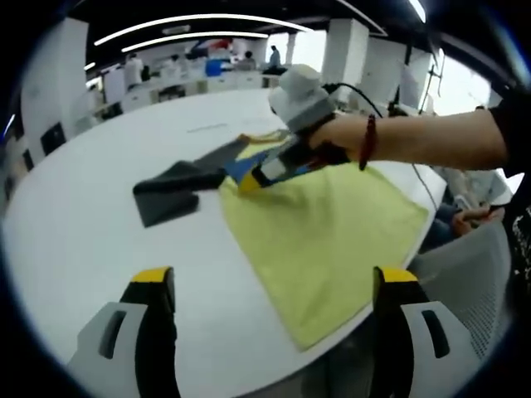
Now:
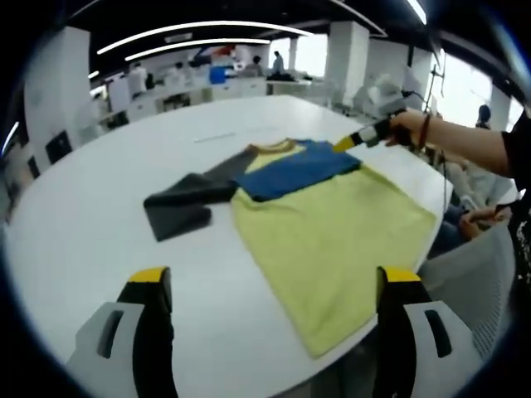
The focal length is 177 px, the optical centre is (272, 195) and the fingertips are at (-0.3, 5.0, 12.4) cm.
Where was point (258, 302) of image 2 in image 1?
[245, 291]
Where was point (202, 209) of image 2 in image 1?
[190, 195]
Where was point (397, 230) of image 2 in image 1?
[389, 224]
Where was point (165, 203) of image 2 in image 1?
[154, 189]
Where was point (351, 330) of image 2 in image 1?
[340, 322]
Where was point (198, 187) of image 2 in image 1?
[188, 174]
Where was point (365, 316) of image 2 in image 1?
[354, 309]
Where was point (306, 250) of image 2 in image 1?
[294, 241]
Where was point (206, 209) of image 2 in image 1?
[194, 196]
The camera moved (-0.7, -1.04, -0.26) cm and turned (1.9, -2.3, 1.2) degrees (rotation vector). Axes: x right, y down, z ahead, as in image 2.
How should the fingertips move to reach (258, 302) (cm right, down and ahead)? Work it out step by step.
Match in image 1: (245, 291)
Lens distortion: too large to triangulate
Estimated depth ≈ 17.1 cm
Right of the camera ≈ -1.5 cm
Down from the camera ≈ 12.0 cm
From the fingertips = (right, down, depth) − fingertips = (-1.5, 12.0, 17.1) − (-0.3, 5.0, 12.4) = (-1.2, 7.0, 4.7) cm
Is that point where the fingertips would close? no
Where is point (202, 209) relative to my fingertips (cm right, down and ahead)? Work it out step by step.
Match in image 1: (190, 195)
Lens distortion: small
Without the rotation = (190, 195) rotated by (-1.9, 2.3, -1.2) degrees = (199, 202)
Shift in y = 202 − 209 = -7 px, too small to triangulate
Estimated depth ≈ 26.0 cm
Right of the camera ≈ -10.9 cm
Down from the camera ≈ 2.2 cm
From the fingertips = (right, down, depth) − fingertips = (-10.9, 2.2, 26.0) − (-0.3, 5.0, 12.4) = (-10.6, -2.8, 13.6) cm
Is that point where the fingertips would close? no
